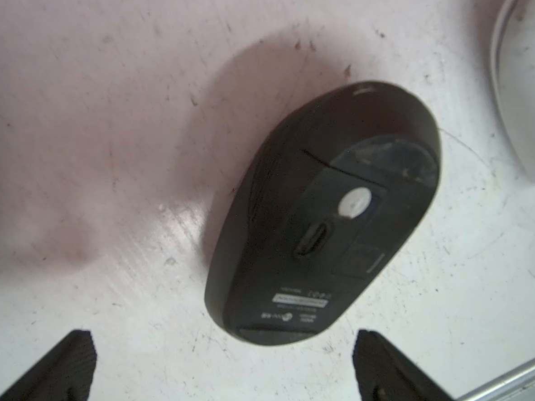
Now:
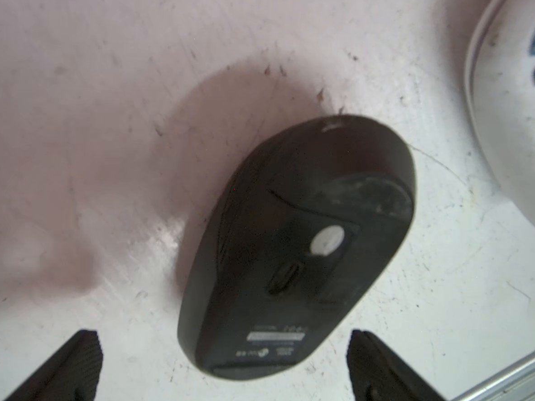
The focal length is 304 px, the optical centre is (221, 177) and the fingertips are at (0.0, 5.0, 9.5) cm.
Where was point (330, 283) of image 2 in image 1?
[355, 249]
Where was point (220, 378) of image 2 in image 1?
[244, 340]
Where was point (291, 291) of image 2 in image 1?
[317, 254]
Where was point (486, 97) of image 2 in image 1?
[512, 73]
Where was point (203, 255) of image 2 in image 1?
[232, 221]
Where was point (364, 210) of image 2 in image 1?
[392, 173]
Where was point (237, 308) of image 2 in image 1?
[265, 268]
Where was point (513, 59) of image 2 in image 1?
out of view
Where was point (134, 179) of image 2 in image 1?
[169, 147]
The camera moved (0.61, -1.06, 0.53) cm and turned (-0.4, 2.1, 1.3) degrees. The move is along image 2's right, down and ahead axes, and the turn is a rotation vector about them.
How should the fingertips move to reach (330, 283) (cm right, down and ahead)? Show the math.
Match in image 1: (355, 249)
Lens distortion: small
With the camera's turn undone = (355, 249) rotated by (0.4, -2.1, -1.3) degrees = (343, 243)
Shift in y = 243 - 283 = -40 px
Pixels from centre = 243 - 177 = 66 px
Depth = (focal length · move down - pixels from centre · move ahead) / shift = (304 · (-1.06) - 66 · 0.53) / (-40) = (-322.24 - 34.98) / (-40) = -357.22 / (-40) = 8.9 cm
Right of the camera ≈ 3.2 cm
Down from the camera ≈ 2.9 cm
Offset = (right, down, depth) - fingertips = (3.2, 2.9, 8.9) - (0.0, 5.0, 9.5) = (3.2, -2.1, -0.6) cm
Is that point where the fingertips would close? no
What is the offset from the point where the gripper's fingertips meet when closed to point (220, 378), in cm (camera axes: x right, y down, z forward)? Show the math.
Match in image 1: (244, 340)
Lens distortion: small
With the camera's turn undone = (244, 340) rotated by (0.4, -2.1, -1.3) degrees = (236, 336)
Shift in y = 336 - 378 = -42 px
Pixels from centre = 336 - 177 = 159 px
Depth = (focal length · move down - pixels from centre · move ahead) / shift = (304 · (-1.06) - 159 · 0.53) / (-42) = (-322.24 - 84.27) / (-42) = -406.51 / (-42) = 9.7 cm
Right of the camera ≈ 0.0 cm
Down from the camera ≈ 6.0 cm
Offset = (right, down, depth) - fingertips = (0.0, 6.0, 9.7) - (0.0, 5.0, 9.5) = (0.0, 1.0, 0.2) cm
Is that point where the fingertips would close? yes
